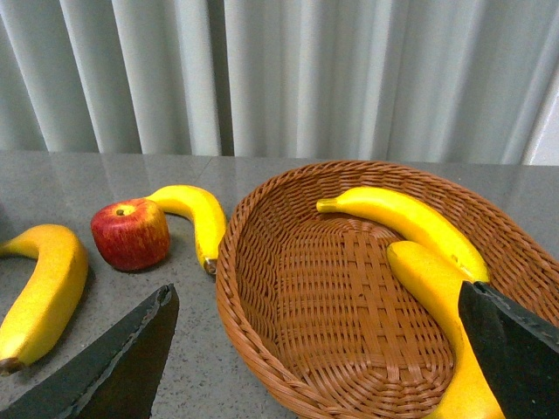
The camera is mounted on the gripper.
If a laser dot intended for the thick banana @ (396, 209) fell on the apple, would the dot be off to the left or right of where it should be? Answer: left
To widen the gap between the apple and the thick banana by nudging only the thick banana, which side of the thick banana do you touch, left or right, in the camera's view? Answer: left
